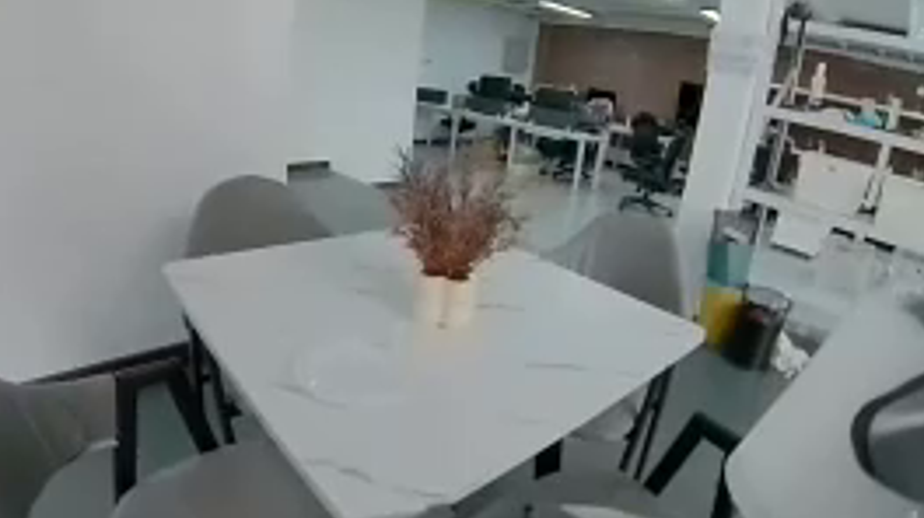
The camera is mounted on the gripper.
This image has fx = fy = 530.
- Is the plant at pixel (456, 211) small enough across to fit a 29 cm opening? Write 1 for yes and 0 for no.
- 1
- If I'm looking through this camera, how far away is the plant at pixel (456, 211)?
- 71.9 cm
